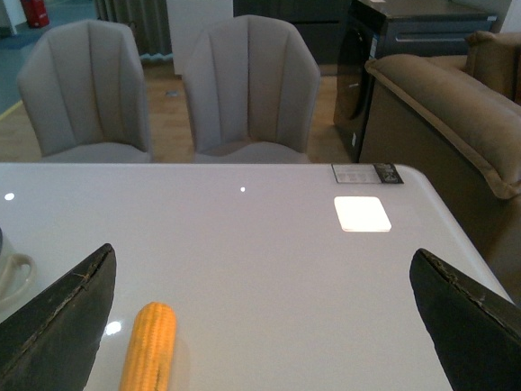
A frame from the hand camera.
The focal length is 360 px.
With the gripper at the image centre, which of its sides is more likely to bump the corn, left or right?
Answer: left
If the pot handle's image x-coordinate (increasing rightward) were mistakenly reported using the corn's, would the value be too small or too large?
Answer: too large
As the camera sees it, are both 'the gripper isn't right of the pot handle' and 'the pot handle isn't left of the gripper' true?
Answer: no
